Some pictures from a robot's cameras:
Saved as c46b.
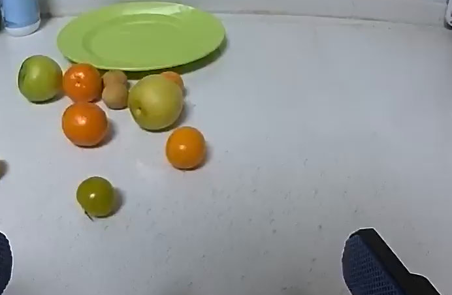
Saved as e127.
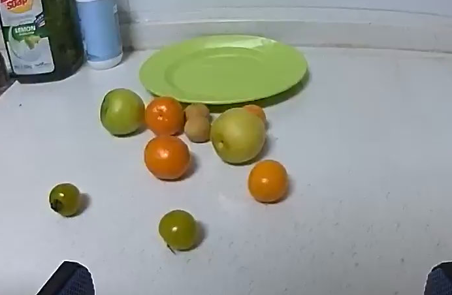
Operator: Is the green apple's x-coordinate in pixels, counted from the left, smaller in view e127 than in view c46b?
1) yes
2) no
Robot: 2) no
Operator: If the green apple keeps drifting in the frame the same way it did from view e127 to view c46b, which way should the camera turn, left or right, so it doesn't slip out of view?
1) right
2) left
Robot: 2) left
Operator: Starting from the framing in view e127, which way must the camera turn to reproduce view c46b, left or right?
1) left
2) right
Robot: 2) right
